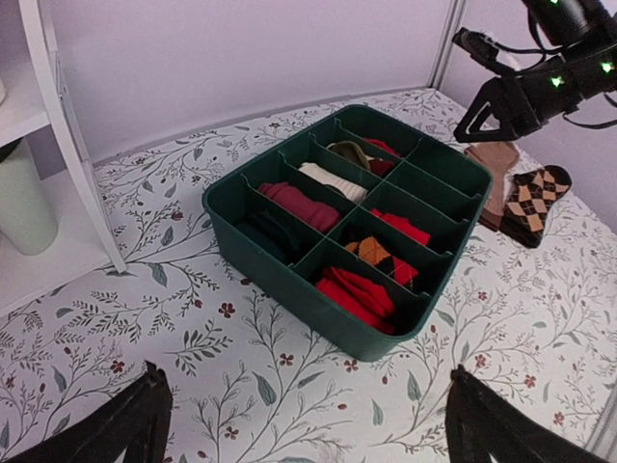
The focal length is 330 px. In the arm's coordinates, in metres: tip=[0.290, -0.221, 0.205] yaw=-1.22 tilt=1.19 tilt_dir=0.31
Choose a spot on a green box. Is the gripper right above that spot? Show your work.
Green box: at (436, 187)
Going straight down, the gripper lands at: (280, 444)
Error right in the image ≈ 0.182 m
Error up in the image ≈ 0.280 m
Image right, in the arm's axes = (cos(yaw), sin(yaw)) = (cos(-1.22), sin(-1.22)) = (0.344, -0.939)
Image up, in the arm's axes = (-sin(yaw), cos(yaw)) = (0.939, 0.344)
Move = error right × image right + error up × image up = 0.182 × (0.344, -0.939) + 0.280 × (0.939, 0.344) = (0.326, -0.075) m
New position = tip + move = (0.290, -0.221) + (0.326, -0.075) = (0.616, -0.296) m
Distance to move = √(0.326² + (-0.075)²) = 0.335 m
Lined up (within 0.02 m)? 0.335 ≥ 0.02, so no
